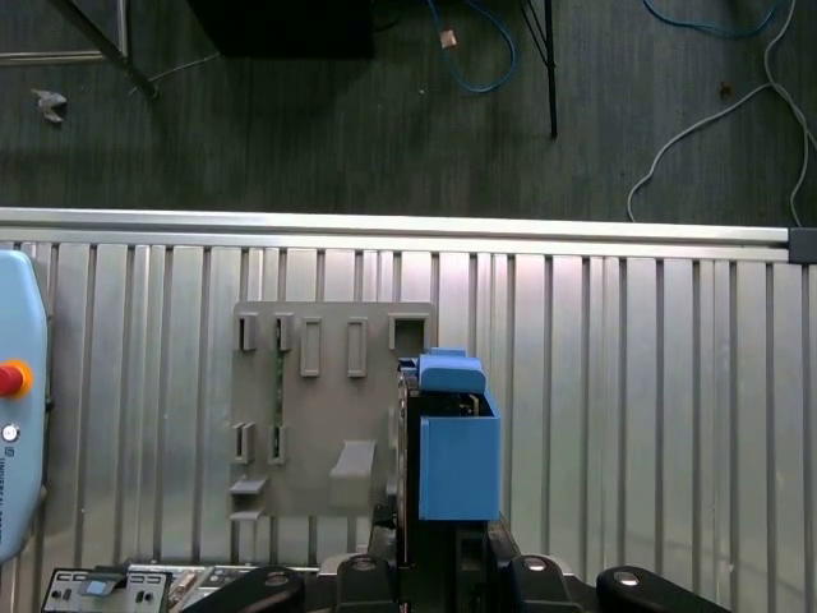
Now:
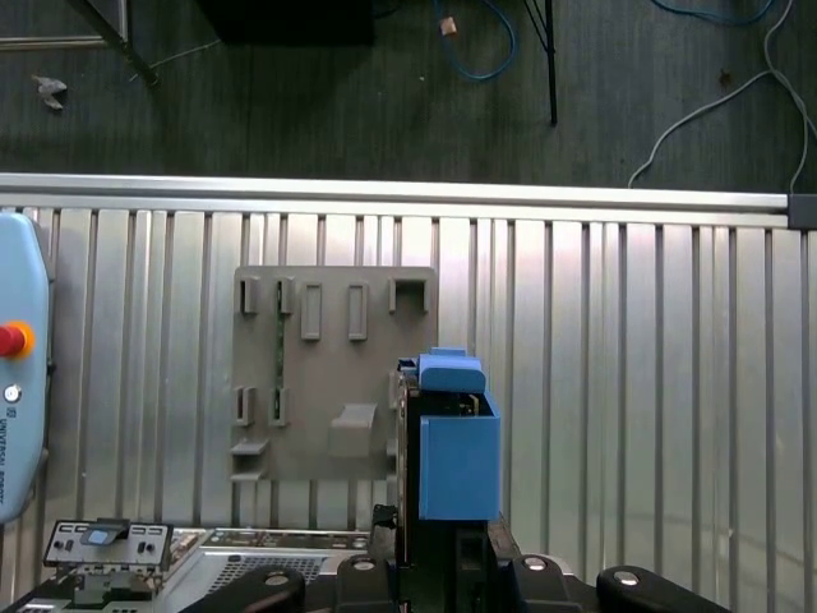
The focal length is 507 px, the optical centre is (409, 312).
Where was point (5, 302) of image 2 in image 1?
[3, 340]
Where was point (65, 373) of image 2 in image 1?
[64, 409]
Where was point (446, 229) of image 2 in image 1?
[445, 263]
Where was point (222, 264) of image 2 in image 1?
[221, 300]
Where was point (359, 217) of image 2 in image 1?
[358, 252]
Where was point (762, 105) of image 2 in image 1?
[763, 117]
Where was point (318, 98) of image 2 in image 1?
[318, 111]
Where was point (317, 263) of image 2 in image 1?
[316, 299]
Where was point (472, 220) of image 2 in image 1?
[472, 254]
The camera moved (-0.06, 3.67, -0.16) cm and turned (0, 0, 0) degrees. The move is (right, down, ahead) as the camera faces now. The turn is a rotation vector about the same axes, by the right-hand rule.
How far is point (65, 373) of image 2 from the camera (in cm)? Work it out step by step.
In image 1: (64, 409)
Lens distortion: small
With the camera's turn undone = (64, 409) rotated by (0, 0, 0) degrees = (64, 409)
Shift in y = 409 − 373 = 36 px
Pixels from centre = 409 − 312 = 97 px
Depth = (focal length × move down − pixels from centre × move ahead) / shift = (507 × 3.67 − 97 × (-0.16)) / 36 = (1860.69 − (-15.52)) / 36 = 1876.21 / 36 = 52.1 cm
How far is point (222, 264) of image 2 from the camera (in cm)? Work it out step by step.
In image 1: (221, 300)
Lens distortion: small
With the camera's turn undone = (221, 300) rotated by (0, 0, 0) degrees = (221, 300)
Shift in y = 300 − 264 = 36 px
Pixels from centre = 300 − 312 = -12 px
Depth = (focal length × move down − pixels from centre × move ahead) / shift = (507 × 3.67 − (-12) × (-0.16)) / 36 = (1860.69 − 1.92) / 36 = 1858.77 / 36 = 51.6 cm
